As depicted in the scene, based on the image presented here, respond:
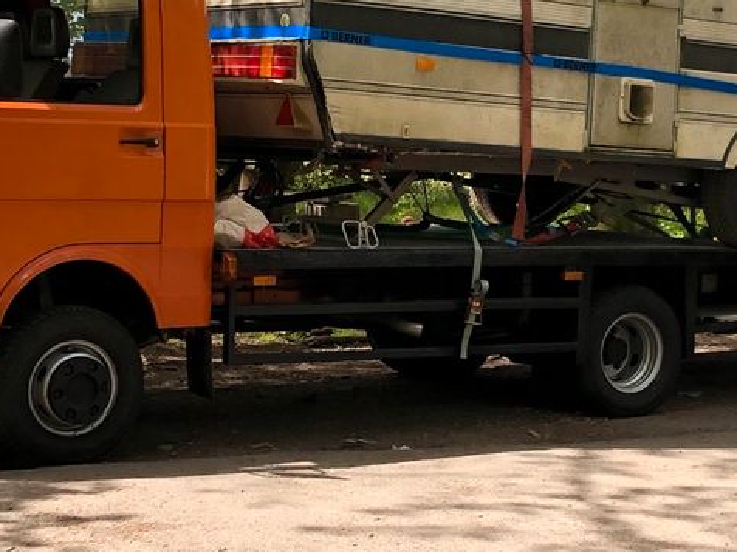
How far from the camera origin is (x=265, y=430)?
9745 mm

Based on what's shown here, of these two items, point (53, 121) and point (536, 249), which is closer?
point (53, 121)

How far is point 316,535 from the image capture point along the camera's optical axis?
645 centimetres

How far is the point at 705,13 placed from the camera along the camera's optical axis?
10117 millimetres

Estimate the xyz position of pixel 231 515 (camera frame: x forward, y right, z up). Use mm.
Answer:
(6720, -532, -932)

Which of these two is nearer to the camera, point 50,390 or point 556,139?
point 50,390

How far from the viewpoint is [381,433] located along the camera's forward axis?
9.75 meters

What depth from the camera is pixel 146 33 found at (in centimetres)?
831

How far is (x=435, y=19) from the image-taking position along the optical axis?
9.12m

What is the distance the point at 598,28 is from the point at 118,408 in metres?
3.54

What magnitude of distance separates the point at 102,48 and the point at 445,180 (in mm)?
2566

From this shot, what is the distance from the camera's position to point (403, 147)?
909 cm

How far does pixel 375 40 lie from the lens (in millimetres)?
8888

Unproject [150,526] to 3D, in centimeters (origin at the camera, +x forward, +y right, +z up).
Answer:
(649, -82, -94)

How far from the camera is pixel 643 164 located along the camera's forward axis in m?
10.1

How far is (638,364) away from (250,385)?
2580 millimetres

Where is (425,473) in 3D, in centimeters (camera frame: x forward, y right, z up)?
(802, 26, -92)

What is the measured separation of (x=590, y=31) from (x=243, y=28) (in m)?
2.04

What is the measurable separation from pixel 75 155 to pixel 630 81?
3426 millimetres

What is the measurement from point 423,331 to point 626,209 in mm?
1744

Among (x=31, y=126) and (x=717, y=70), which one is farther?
(x=717, y=70)
